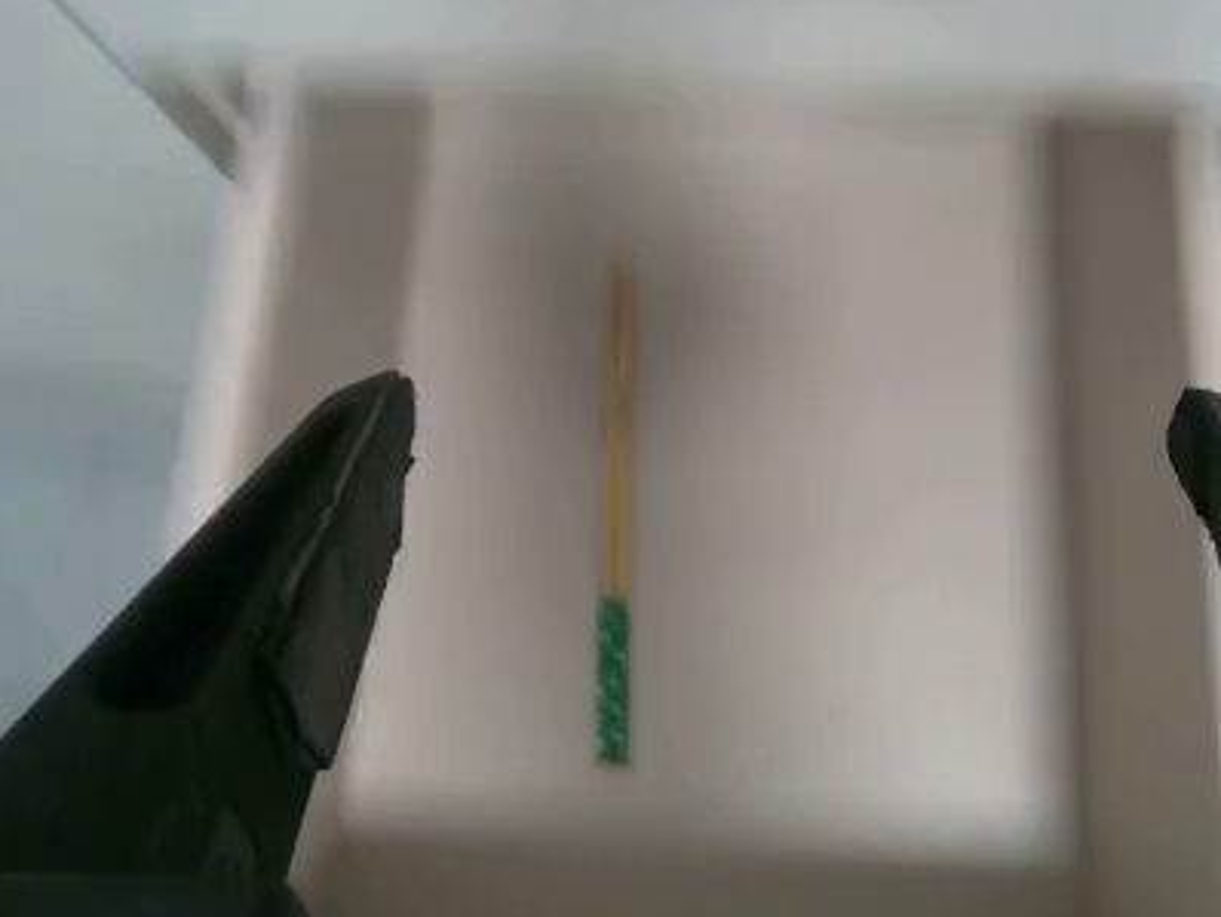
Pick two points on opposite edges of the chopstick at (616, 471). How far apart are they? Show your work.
Actual size ≈ 23.2 cm
Edges: (612, 765), (620, 268)
Size in the image = sqrt((620 - 612)^2 + (765 - 268)^2) = 497 px
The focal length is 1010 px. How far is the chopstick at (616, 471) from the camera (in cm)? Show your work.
Distance from the camera = focal length * actual size / size in the image = 1010 * 23.2 / 497 = 47.1 cm
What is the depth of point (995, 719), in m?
0.440
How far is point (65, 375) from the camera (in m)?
0.651
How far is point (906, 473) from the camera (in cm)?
46.4
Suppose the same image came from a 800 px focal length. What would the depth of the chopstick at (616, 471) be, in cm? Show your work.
Distance from the camera = focal length * actual size / size in the image = 800 * 23.2 / 497 = 37.3 cm
